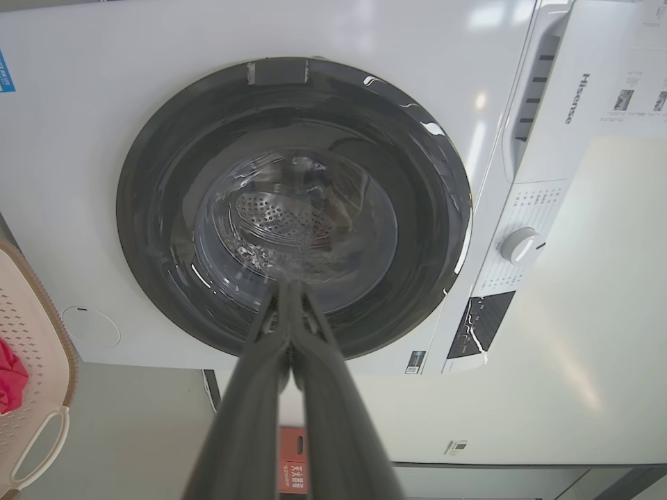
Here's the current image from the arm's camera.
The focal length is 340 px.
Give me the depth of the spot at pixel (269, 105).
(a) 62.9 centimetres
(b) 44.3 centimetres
(b)

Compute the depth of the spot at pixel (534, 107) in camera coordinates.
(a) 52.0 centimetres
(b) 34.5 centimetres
(a)

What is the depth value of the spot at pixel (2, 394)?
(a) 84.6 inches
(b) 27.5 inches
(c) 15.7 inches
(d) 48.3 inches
(c)

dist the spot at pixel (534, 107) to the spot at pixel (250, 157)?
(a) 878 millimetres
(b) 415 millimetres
(b)

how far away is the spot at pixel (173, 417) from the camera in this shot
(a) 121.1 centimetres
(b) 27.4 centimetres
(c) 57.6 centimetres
(a)

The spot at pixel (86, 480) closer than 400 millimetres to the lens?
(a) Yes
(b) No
(b)

